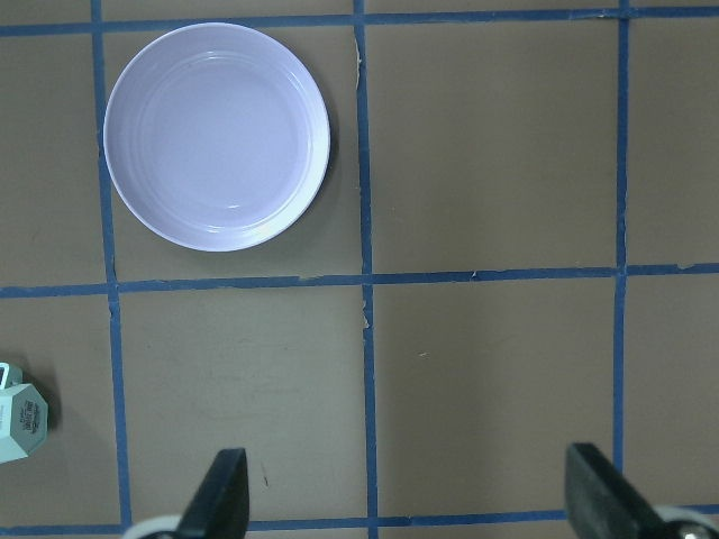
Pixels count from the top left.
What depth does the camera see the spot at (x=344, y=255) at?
Roughly 500 mm.
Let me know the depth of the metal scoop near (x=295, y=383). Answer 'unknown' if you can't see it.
unknown
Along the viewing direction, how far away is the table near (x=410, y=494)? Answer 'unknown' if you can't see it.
Roughly 516 mm.
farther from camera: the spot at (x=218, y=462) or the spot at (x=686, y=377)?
The spot at (x=686, y=377).
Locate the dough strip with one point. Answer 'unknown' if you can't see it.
unknown
